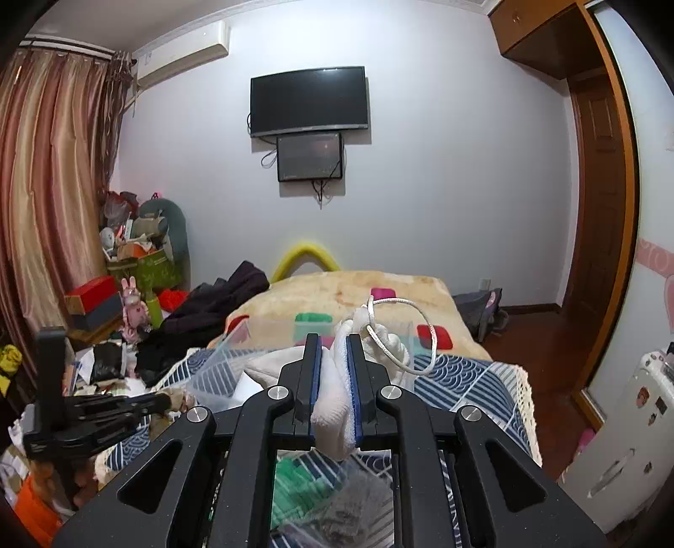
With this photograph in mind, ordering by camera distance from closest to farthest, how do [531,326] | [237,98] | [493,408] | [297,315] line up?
1. [493,408]
2. [297,315]
3. [237,98]
4. [531,326]

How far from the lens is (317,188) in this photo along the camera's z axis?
1.547m

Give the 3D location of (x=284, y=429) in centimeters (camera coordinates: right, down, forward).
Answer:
(-1.3, 4.4, 6.8)

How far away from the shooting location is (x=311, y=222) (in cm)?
162.7

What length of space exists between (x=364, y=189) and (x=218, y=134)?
1066mm

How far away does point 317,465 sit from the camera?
230mm

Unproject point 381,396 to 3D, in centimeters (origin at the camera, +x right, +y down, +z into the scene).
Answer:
(1.7, 3.8, 7.7)

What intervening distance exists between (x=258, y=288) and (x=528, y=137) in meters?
2.010

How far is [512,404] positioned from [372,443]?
318 mm

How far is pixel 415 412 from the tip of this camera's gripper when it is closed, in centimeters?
6.6

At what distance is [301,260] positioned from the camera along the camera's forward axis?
1.702 m

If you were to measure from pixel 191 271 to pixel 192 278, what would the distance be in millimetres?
56

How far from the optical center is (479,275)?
1.651 meters

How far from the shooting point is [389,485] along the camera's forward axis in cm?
19.7

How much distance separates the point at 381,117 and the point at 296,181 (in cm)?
66.8

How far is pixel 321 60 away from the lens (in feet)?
4.038

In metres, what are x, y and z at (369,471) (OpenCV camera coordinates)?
(0.041, 0.199, 0.216)

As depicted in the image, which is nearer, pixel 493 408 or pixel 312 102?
pixel 493 408

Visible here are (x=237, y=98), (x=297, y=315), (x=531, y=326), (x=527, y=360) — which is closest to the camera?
(x=297, y=315)

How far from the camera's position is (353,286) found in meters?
0.912

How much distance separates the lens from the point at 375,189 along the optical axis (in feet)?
4.989

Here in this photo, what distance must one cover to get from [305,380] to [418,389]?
0.276 metres

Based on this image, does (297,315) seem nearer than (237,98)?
Yes

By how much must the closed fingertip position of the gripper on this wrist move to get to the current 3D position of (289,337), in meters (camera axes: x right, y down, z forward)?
(-0.062, 0.050, 0.257)

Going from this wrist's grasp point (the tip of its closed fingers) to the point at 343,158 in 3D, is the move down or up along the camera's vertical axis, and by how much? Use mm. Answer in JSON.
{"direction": "up", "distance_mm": 763}

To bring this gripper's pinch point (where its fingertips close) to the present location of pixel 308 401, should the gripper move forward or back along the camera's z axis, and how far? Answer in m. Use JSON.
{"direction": "back", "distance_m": 0.052}

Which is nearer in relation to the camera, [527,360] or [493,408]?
[493,408]
